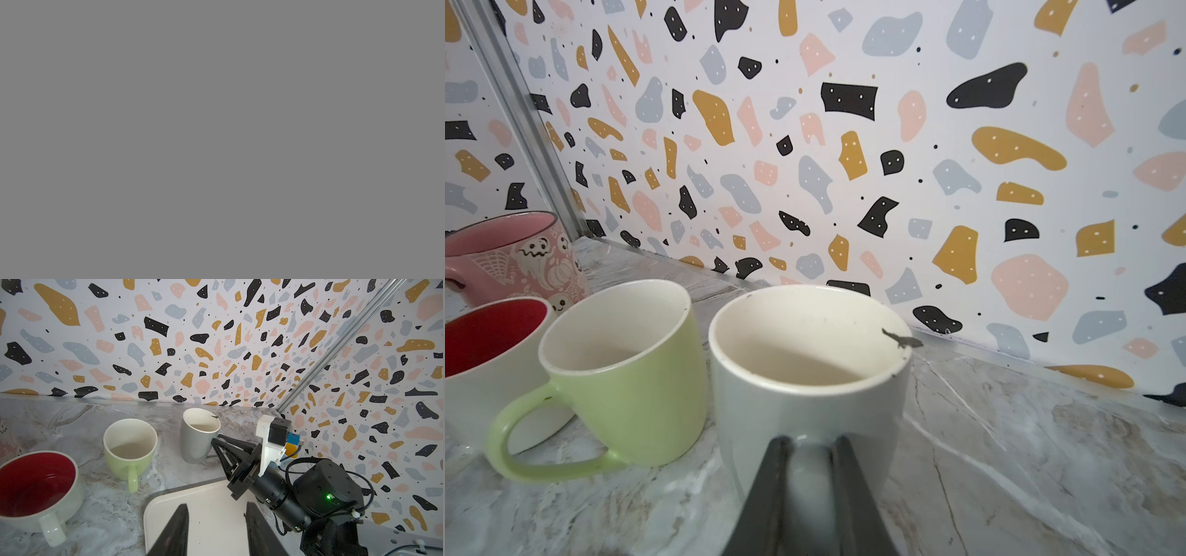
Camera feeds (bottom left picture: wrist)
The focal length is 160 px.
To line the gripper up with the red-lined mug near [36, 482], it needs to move 28.6cm to the left.
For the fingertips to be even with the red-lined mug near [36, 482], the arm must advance 11.5cm.
